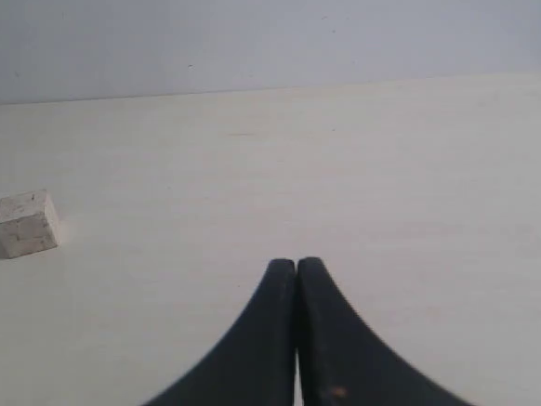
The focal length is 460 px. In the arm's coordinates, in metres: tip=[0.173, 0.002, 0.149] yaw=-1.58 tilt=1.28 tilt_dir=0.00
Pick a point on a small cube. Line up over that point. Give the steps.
Small cube: at (26, 224)
Where the gripper would land: below the image
Gap right in the image: about -0.227 m
Gap up in the image: about 0.206 m
Image right, in the arm's axes = (cos(yaw), sin(yaw)) = (cos(-1.58), sin(-1.58)) = (-0.009, -1.000)
Image up, in the arm's axes = (-sin(yaw), cos(yaw)) = (1.000, -0.009)
Move = gap right * image right + gap up * image up = -0.227 * (-0.009, -1.000) + 0.206 * (1.000, -0.009) = (0.208, 0.225) m
New position = tip + move = (0.173, 0.002) + (0.208, 0.225) = (0.381, 0.227) m
Length of the move = sqrt(0.208^2 + 0.225^2) = 0.306 m
Lined up before the move (within 0.02 m)? 0.306 >= 0.02, so no
